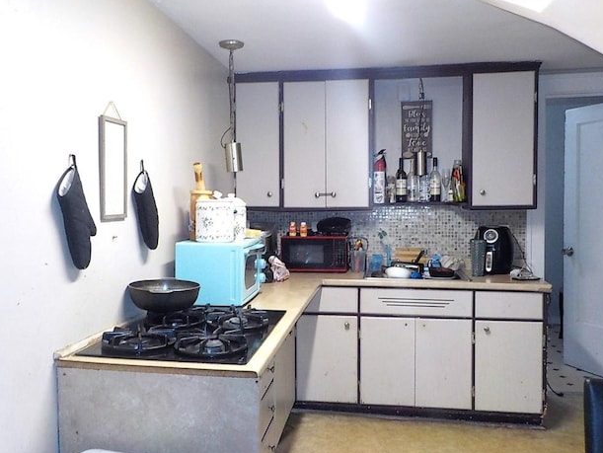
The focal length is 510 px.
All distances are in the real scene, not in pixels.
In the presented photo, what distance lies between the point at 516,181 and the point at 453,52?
35.3 inches

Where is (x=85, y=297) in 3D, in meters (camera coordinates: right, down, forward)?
(-0.76, 0.25, 1.79)

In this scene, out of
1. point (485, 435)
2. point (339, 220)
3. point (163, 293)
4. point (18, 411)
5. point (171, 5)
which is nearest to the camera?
point (18, 411)

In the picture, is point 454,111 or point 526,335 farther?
point 454,111

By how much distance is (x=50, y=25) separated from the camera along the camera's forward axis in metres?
1.60

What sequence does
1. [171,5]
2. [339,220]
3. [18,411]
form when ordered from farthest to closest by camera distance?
1. [339,220]
2. [171,5]
3. [18,411]

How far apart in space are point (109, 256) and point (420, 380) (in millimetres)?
2068

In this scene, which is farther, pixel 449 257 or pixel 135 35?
pixel 449 257

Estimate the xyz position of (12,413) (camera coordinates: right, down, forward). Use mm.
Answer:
(-805, 519, 1424)

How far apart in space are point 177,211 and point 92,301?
860 mm

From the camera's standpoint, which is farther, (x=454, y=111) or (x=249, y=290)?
(x=454, y=111)

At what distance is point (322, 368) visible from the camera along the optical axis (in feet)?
10.6

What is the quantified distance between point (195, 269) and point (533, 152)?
88.0 inches

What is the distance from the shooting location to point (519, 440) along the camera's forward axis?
289 cm

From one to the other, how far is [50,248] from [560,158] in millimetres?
5046

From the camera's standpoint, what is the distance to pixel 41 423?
1.55 metres

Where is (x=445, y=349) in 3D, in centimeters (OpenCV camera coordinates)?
(88, 75, 312)

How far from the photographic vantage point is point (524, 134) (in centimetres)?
323

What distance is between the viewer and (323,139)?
3416 mm

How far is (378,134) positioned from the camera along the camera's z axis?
3.71 m

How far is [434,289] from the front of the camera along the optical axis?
123 inches

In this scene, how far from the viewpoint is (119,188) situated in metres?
2.02

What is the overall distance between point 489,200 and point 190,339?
7.42 ft
